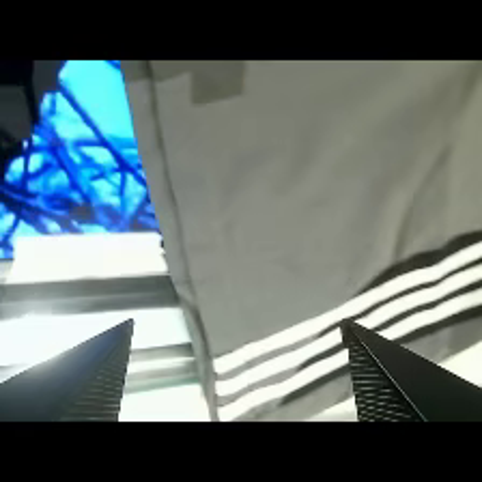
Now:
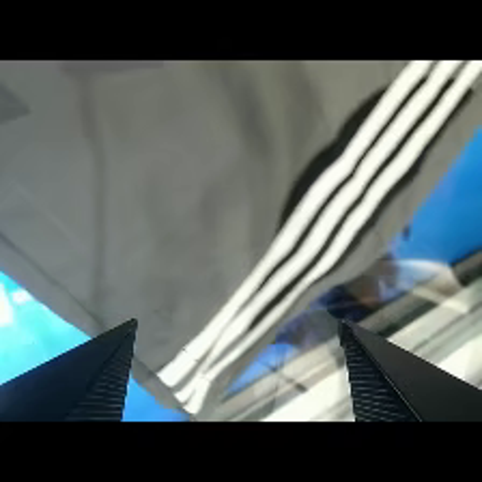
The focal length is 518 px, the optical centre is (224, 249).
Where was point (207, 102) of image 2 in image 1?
out of view
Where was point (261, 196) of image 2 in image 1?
out of view
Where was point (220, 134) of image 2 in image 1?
out of view
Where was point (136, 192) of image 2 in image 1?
out of view
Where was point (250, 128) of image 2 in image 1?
out of view
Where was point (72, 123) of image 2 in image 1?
out of view
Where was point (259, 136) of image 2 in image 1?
out of view
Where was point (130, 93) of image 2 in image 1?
out of view
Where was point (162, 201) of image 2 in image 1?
out of view
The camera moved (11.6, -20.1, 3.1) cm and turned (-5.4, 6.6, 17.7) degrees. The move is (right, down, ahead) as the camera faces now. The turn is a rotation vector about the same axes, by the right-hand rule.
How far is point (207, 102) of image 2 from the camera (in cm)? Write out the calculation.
Match in image 1: out of view, so can't triangulate
Depth ≈ 27.3 cm
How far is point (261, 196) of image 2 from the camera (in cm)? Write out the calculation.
Match in image 1: out of view, so can't triangulate
Depth ≈ 30.9 cm
